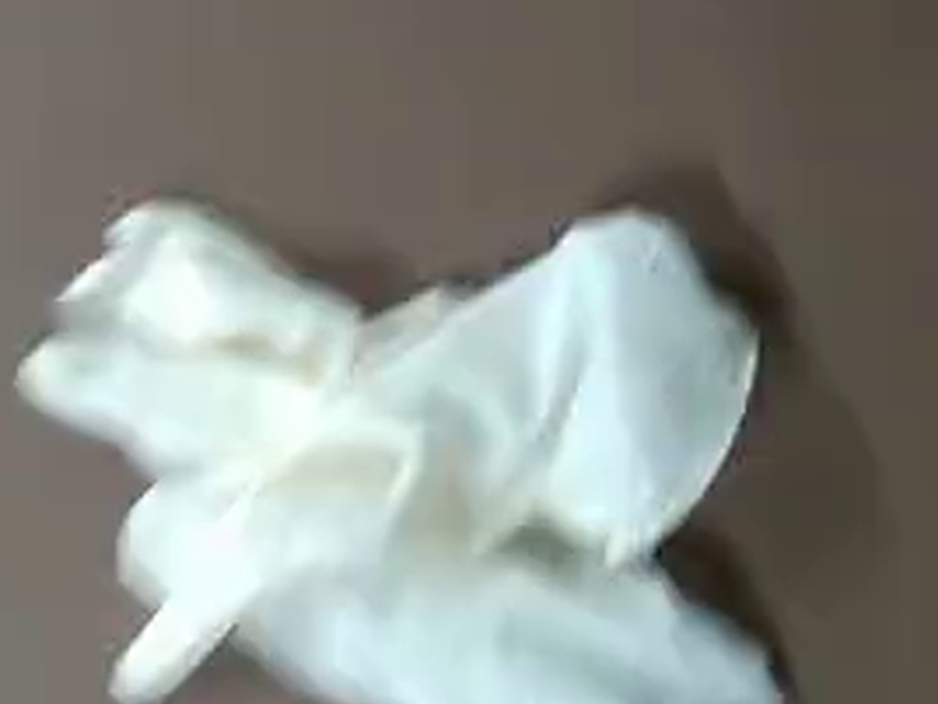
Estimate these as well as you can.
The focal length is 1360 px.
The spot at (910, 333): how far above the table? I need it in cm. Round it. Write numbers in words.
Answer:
zero centimetres
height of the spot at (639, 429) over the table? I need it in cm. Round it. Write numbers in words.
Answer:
two centimetres
